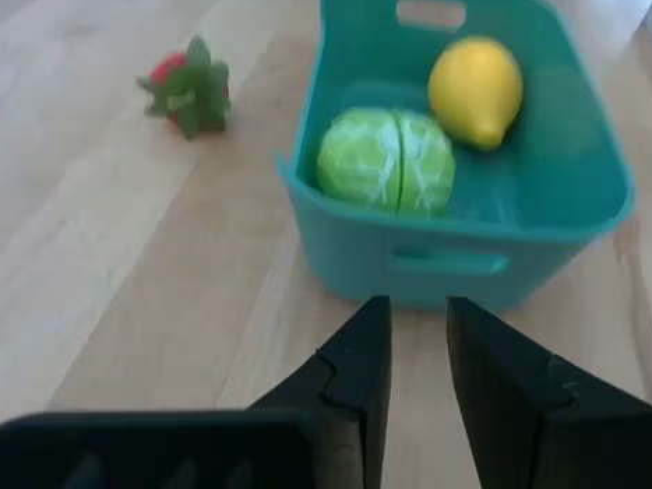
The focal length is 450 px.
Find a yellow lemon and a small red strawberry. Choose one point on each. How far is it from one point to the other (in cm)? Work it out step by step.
Yellow lemon: at (476, 85), depth ≈ 19.7 cm
Small red strawberry: at (184, 83), depth ≈ 19.2 cm
Offset across the image ≈ 12.5 cm
Depth offset = 19.7 − 19.2 = 0.5 cm
Straight-line distance = √(offset across the image² + depth offset²) = √(12.5² + 0.5²) = 12.5 cm
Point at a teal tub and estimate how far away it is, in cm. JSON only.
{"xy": [541, 197], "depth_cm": 18.4}
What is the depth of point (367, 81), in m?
0.240
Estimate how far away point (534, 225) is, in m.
0.184
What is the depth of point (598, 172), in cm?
14.9
